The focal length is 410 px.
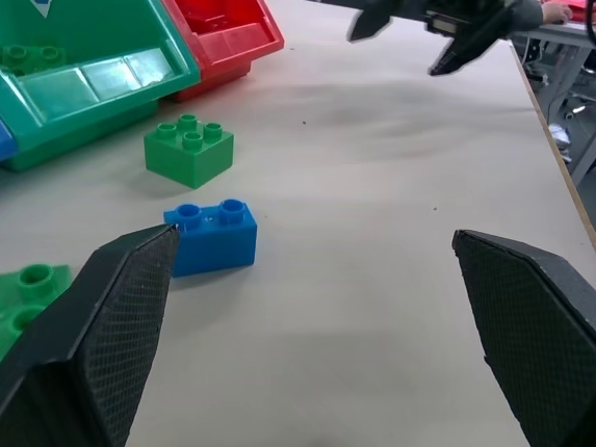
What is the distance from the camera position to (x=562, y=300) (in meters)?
0.067

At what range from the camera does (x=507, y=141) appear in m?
0.297

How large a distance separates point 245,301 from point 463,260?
0.074 m

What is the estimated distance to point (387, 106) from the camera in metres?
0.324

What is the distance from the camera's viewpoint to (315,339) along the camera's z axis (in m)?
0.133

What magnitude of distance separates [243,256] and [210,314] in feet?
0.088

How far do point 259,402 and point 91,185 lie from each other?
133 mm

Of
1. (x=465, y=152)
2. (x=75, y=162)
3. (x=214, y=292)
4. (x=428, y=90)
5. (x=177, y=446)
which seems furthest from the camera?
(x=428, y=90)

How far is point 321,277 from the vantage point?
15.7cm

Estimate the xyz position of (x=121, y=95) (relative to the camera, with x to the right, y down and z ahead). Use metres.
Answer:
(-0.087, -0.063, 0.197)

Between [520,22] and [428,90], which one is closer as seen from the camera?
[520,22]

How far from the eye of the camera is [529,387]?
73mm

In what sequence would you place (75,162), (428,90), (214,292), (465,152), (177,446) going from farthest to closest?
(428,90), (465,152), (75,162), (214,292), (177,446)

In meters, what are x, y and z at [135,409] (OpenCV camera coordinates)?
(-0.030, 0.034, 0.074)

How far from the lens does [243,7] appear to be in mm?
340

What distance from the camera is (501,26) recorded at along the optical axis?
28.7 cm

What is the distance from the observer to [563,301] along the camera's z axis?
6.7 centimetres

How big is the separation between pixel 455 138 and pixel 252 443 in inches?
9.87

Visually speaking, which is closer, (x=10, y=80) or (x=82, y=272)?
(x=82, y=272)

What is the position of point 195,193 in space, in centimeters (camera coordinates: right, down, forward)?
(-4.9, -1.4, 19.4)

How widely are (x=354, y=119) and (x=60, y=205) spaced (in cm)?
20.0

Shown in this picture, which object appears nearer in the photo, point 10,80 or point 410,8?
point 10,80

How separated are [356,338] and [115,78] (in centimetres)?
16.7
